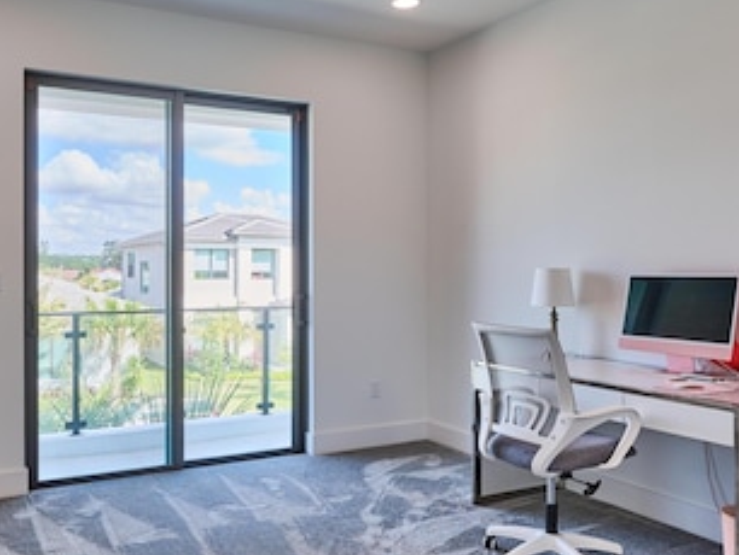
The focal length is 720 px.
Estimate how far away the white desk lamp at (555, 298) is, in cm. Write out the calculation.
Edges: (556, 266), (556, 334)
True span ≈ 34.7 cm
Apparent span = 334 − 266 = 68 px
Depth = focal length × true span / apparent span = 720 × 34.7 / 68 = 367.4 cm
